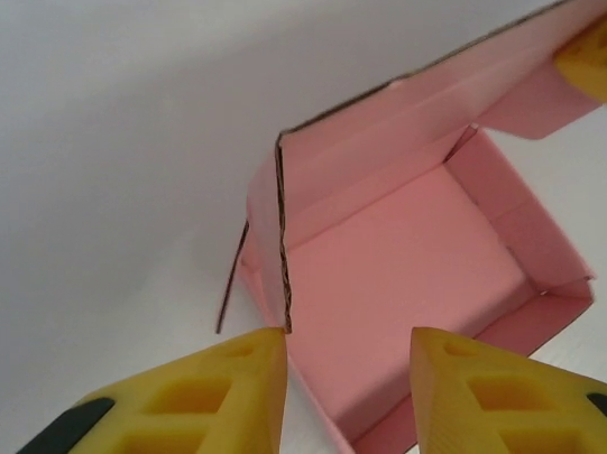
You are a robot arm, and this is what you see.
<question>Figure out the distance from the fingertips to the paper box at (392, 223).
A: 7.6cm B: 78.1cm C: 35.9cm D: 16.5cm</question>
<answer>D</answer>
